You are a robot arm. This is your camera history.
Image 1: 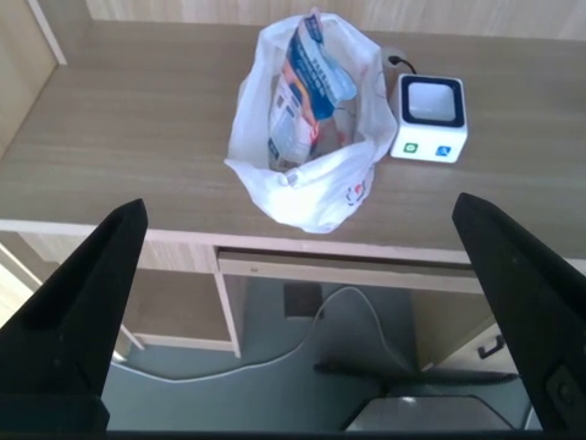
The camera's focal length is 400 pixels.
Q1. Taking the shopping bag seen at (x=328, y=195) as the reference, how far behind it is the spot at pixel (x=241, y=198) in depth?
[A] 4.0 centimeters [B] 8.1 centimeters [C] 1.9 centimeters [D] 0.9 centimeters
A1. B

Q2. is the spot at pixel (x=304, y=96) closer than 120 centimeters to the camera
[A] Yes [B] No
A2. A

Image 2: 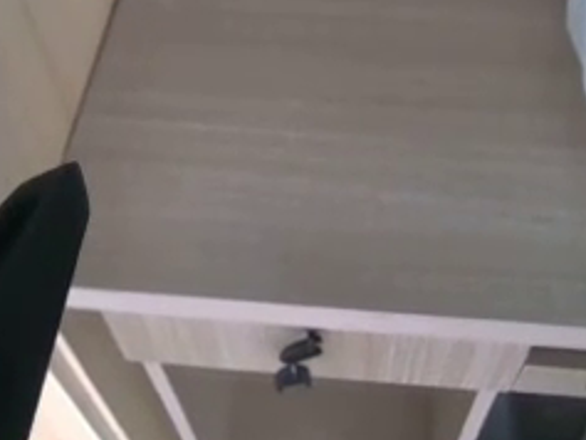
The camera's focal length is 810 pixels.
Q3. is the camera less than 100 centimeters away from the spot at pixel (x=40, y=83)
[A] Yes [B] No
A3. A

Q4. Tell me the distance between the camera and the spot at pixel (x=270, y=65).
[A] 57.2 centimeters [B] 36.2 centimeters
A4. A

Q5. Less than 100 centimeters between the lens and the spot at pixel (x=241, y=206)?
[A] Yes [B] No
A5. A

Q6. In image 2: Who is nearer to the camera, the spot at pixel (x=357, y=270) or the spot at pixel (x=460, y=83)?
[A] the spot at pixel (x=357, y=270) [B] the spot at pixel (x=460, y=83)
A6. A

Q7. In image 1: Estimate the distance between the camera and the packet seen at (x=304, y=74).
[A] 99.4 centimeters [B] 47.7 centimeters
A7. B

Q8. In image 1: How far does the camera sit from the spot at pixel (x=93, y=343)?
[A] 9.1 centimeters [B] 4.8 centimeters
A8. A

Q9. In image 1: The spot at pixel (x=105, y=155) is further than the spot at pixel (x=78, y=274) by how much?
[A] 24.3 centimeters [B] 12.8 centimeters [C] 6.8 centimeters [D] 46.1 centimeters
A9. D

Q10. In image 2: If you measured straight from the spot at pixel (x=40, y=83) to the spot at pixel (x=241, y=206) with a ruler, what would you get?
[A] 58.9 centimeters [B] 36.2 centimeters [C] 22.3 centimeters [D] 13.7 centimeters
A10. D

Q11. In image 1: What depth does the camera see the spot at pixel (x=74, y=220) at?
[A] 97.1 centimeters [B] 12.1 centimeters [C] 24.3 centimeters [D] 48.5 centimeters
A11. D

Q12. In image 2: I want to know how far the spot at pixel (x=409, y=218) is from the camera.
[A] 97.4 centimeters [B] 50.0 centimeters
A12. B

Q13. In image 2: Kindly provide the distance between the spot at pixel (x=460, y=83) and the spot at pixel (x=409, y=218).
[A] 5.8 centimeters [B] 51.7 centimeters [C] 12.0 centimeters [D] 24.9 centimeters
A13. C

